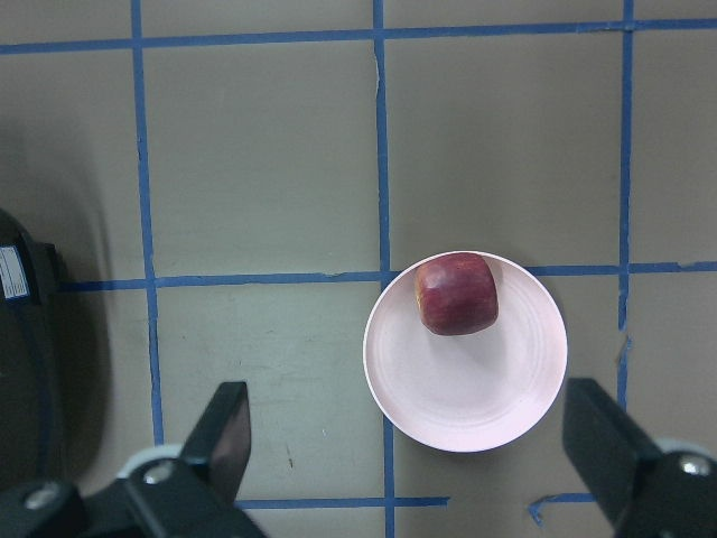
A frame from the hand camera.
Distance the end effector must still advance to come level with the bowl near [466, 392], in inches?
13.8 inches
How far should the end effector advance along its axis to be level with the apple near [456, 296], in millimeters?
290 millimeters
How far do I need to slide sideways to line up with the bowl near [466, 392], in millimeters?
Right by 81 millimeters
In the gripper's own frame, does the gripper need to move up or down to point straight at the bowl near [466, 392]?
Down
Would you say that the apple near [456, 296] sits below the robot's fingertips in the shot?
No
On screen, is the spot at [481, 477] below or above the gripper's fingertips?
Below
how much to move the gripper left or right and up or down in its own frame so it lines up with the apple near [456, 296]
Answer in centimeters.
Right by 5.8 centimeters and down by 4.7 centimeters
